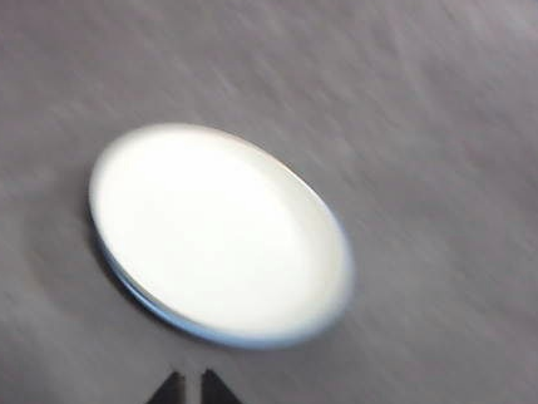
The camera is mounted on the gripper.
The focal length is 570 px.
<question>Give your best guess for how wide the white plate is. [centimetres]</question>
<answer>23.3cm</answer>
